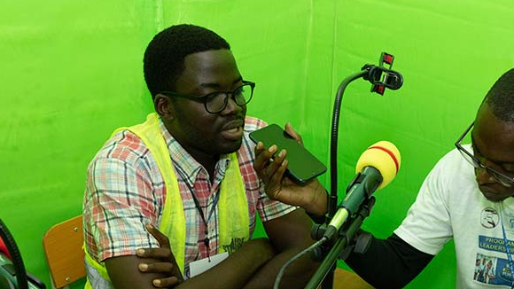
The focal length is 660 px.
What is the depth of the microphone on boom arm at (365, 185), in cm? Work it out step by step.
Endpoints: (399, 150), (323, 236)
Actual size ≈ 22.3 cm
Size in pixels = √((399 - 323)² + (236 - 150)²) = 115 px
Depth = focal length · actual size / size in pixels = 660 · 22.3 / 115 = 128.0 cm
